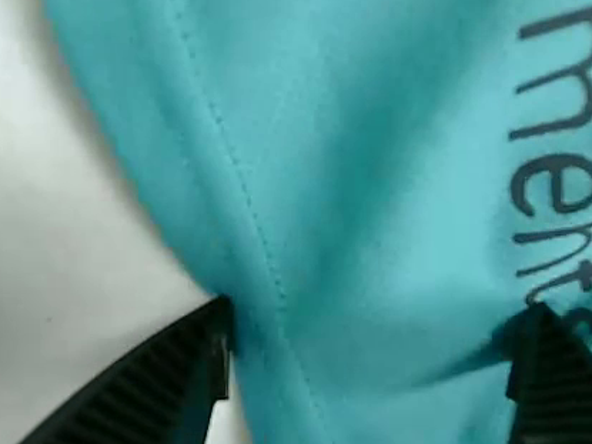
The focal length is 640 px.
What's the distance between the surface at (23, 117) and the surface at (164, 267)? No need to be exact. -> Approx. 4 centimetres.
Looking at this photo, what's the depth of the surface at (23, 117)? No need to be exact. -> Approx. 11 centimetres.
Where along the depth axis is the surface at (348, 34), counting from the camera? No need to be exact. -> Approx. 10 centimetres.
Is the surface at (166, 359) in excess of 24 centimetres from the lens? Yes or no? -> No.
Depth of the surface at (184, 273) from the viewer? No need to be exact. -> Approx. 12 centimetres.
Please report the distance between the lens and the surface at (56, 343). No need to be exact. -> Approx. 13 centimetres.
